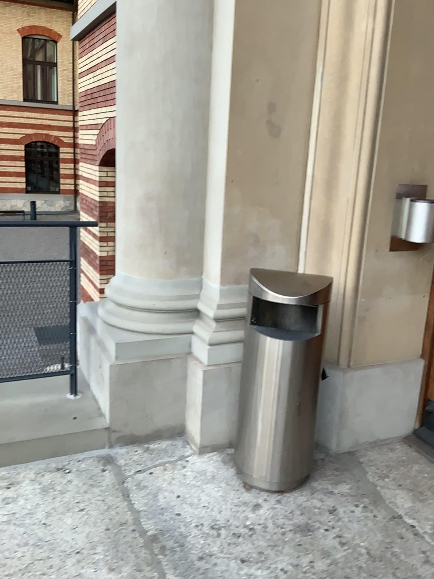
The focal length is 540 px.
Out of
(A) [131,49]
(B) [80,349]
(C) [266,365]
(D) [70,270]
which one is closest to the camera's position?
(C) [266,365]

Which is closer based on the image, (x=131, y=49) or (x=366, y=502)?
(x=366, y=502)

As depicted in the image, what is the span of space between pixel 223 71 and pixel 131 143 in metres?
0.63

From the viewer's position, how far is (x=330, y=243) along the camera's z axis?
112 inches

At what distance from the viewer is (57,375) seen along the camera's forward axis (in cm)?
325

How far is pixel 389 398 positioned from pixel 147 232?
1656 mm

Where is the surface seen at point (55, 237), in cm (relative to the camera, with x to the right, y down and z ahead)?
(-87, -28, 294)

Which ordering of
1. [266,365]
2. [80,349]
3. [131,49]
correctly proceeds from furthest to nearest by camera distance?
[80,349] > [131,49] > [266,365]

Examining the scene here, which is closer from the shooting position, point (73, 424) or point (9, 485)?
point (9, 485)

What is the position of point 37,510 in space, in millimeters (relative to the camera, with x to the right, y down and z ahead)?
(-784, 965, 2416)

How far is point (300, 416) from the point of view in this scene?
8.74ft

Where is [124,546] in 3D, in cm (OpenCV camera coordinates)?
(-37, 104, 223)

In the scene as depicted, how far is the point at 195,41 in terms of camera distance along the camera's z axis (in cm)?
276

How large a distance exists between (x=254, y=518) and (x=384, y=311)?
4.17 ft

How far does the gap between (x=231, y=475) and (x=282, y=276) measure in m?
1.06

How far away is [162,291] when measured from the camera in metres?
3.02

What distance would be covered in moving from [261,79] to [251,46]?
16 cm

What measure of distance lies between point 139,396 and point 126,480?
18.2 inches

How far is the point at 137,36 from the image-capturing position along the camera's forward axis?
2767 mm

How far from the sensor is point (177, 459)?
9.34ft

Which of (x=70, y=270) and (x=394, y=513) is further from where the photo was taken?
(x=70, y=270)

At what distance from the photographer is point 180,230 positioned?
2970 mm

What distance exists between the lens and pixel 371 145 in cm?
268
